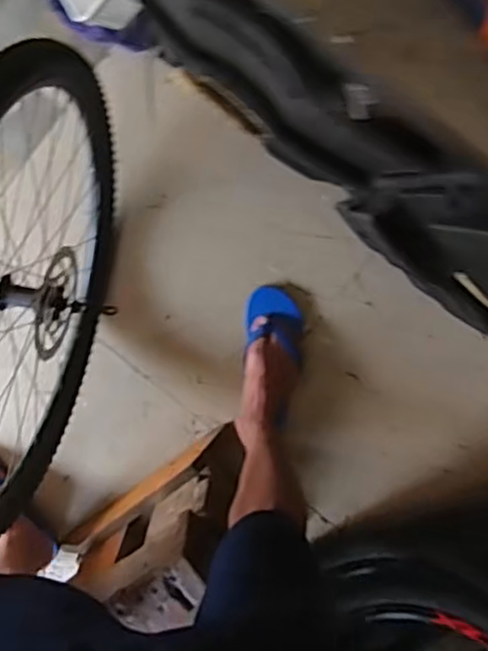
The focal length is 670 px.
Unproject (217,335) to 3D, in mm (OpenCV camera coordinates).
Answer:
(-52, 16, 1273)

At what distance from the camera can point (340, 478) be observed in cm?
130.9

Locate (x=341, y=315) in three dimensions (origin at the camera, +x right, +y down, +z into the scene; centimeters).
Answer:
(17.9, -2.1, 125.2)

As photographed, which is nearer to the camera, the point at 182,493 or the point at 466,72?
the point at 466,72

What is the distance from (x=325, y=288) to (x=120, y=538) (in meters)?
0.572

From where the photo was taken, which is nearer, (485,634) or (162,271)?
(485,634)

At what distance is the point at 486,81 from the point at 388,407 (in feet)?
3.263

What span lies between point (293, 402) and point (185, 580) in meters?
0.453

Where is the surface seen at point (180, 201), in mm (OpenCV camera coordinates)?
(-116, -228, 1200)

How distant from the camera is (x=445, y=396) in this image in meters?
1.299

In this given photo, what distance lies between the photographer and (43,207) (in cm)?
90.1

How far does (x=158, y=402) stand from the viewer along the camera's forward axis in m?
1.286

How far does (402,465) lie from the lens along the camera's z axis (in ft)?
4.302

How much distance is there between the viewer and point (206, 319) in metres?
1.269

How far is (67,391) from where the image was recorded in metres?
1.146

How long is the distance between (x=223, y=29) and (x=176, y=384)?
2.920 ft

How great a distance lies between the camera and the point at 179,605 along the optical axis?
0.911 m

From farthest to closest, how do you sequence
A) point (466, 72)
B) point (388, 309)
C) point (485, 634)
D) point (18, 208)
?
point (388, 309) > point (485, 634) > point (18, 208) > point (466, 72)

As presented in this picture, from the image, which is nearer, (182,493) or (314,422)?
(182,493)

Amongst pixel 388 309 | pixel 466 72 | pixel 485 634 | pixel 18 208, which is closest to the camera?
pixel 466 72

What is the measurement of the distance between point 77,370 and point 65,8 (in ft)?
1.953

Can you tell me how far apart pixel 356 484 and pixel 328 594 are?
0.664 feet

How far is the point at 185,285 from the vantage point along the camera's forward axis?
4.119 ft
